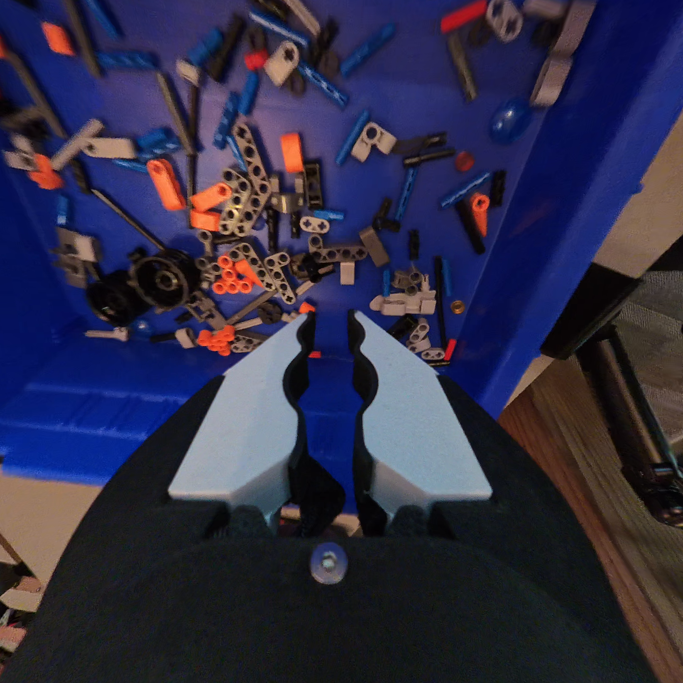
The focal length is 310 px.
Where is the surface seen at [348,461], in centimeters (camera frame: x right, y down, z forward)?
(0.4, 6.5, 16.6)

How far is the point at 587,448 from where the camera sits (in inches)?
14.47

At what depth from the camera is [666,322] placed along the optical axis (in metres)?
1.072

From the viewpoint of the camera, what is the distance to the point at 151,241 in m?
0.178

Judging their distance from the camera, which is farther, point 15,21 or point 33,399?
point 33,399

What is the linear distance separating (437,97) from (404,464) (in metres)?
0.152

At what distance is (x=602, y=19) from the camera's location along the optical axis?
0.114m

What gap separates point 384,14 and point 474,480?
167 millimetres

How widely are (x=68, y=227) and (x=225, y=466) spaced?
7.76 inches

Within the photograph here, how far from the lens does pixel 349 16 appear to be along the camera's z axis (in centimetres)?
12.5

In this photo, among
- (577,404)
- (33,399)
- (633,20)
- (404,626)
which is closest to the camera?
(404,626)

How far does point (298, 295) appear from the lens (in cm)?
19.7

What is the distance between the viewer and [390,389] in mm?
89

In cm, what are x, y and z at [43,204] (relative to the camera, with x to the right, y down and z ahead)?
(-16.8, -7.7, 17.1)

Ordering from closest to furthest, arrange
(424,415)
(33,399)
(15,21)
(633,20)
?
(424,415), (633,20), (15,21), (33,399)

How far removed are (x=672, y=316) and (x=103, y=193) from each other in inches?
59.08

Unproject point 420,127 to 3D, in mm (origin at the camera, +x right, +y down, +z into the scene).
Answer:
(35, -97, 145)

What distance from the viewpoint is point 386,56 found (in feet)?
0.430

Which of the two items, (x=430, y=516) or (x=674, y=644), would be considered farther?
(x=674, y=644)

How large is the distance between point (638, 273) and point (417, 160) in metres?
0.143

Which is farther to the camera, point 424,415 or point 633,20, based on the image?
point 633,20

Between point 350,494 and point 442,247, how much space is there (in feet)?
0.458

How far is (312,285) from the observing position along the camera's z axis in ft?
0.621
